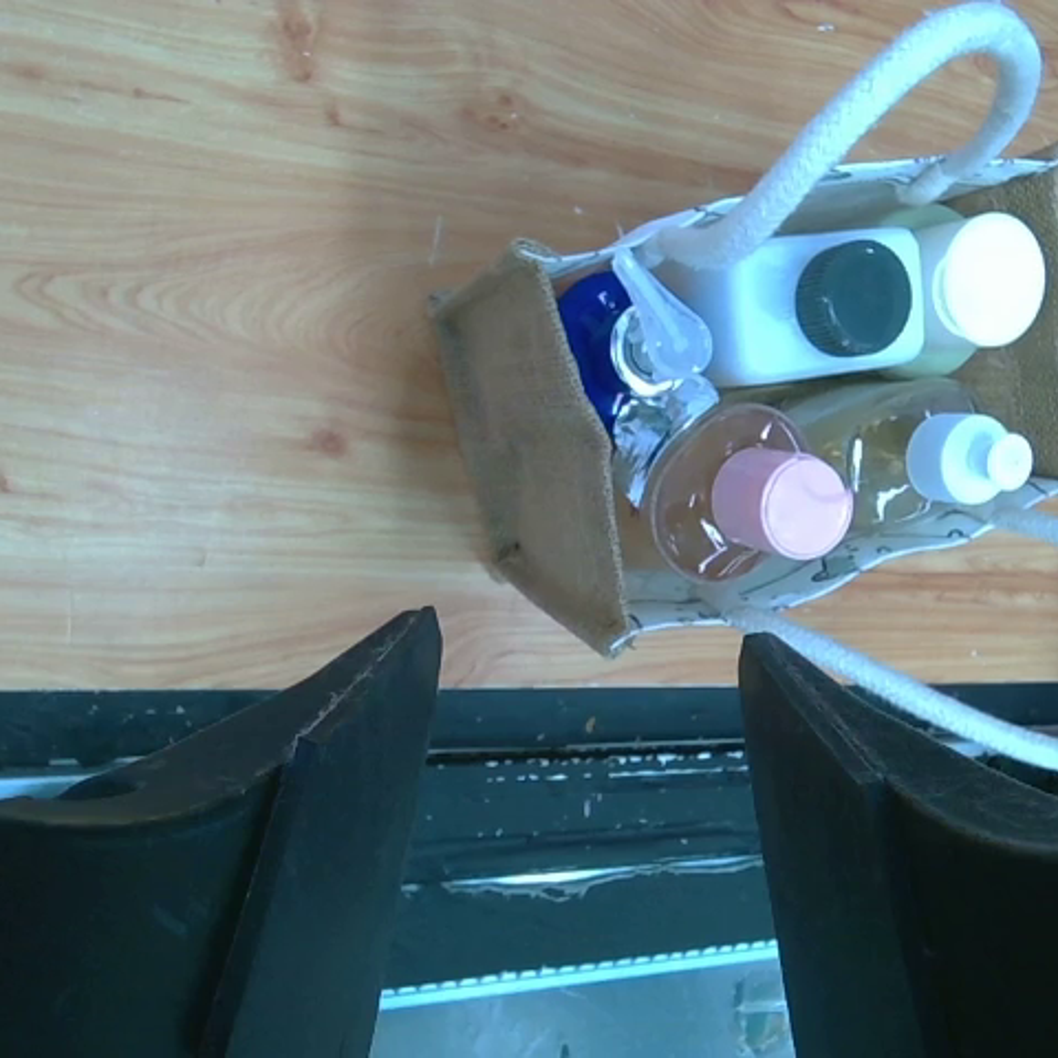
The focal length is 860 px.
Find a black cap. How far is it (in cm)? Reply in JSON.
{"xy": [854, 287], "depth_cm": 26.3}
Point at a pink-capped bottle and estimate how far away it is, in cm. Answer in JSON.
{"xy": [737, 494], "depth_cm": 24.9}
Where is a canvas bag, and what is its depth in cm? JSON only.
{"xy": [536, 446], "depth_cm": 31.7}
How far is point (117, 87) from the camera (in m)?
0.343
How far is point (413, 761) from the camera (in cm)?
13.3
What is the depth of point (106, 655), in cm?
37.0
